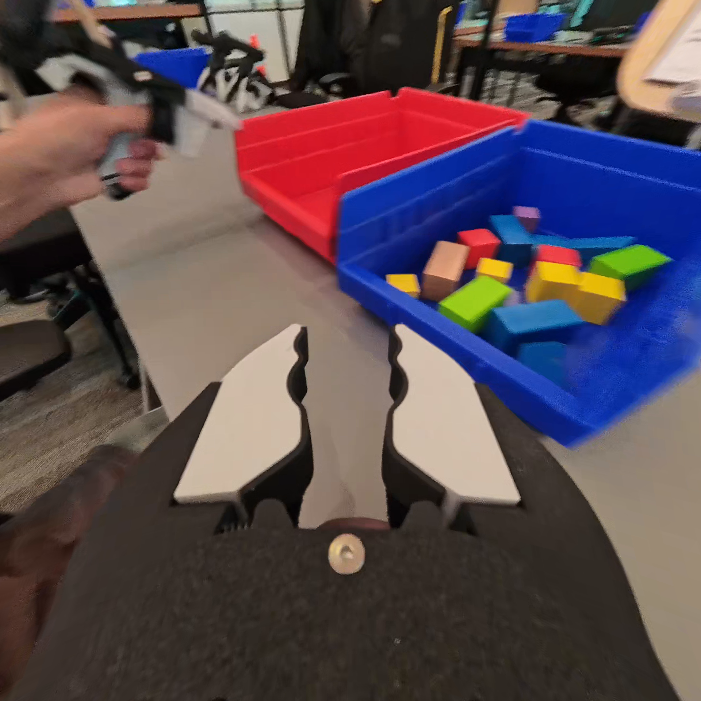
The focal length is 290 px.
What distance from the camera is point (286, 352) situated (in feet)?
0.347

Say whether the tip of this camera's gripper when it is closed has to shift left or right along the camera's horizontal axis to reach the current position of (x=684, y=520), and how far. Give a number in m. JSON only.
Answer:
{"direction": "right", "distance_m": 0.193}

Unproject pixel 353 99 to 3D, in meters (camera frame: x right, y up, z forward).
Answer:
(0.005, 0.351, 0.411)

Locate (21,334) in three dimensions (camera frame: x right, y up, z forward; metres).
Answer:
(-0.285, 0.014, 0.255)

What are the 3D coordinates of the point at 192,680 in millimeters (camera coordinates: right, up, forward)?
(-20, -42, 37)

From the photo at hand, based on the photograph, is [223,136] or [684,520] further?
[223,136]

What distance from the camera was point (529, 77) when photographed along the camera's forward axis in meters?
3.778

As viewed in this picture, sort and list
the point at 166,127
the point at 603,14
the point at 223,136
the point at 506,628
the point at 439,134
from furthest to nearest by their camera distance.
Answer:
1. the point at 603,14
2. the point at 223,136
3. the point at 439,134
4. the point at 166,127
5. the point at 506,628

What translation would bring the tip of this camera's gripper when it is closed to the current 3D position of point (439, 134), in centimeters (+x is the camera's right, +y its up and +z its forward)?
(13.2, 31.0, 29.2)

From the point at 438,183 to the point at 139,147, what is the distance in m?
0.299

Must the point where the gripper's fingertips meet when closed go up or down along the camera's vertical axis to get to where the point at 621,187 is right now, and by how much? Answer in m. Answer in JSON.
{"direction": "up", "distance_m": 0.157}

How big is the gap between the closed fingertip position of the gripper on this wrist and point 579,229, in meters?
0.360

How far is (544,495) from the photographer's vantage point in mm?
62

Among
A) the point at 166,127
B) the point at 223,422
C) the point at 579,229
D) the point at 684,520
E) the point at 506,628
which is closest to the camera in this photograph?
the point at 506,628

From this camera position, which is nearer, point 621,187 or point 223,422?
point 223,422

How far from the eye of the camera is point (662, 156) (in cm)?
27.2

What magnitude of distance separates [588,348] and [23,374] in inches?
18.08

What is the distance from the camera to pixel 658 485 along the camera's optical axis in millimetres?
182

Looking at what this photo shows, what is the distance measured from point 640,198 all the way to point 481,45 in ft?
2.420

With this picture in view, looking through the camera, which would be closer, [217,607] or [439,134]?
[217,607]

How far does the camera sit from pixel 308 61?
92.37 inches

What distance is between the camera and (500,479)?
0.214ft

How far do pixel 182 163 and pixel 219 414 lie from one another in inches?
26.37

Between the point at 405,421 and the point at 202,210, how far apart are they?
1.559 ft

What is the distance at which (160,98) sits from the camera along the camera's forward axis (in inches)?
10.86

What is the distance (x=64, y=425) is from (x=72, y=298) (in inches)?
17.44

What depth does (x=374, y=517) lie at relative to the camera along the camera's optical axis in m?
0.174
